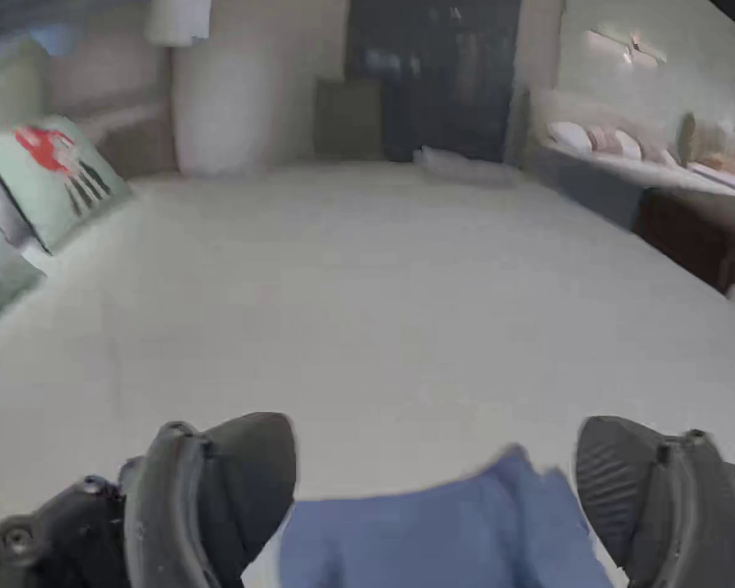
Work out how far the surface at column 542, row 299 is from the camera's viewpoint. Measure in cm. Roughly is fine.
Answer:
49
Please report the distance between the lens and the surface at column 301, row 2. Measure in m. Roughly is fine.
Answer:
1.98
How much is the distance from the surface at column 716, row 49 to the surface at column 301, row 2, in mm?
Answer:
4938
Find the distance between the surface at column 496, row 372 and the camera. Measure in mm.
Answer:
369
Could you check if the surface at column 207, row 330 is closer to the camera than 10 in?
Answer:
No
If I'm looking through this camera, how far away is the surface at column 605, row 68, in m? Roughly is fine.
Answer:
2.35
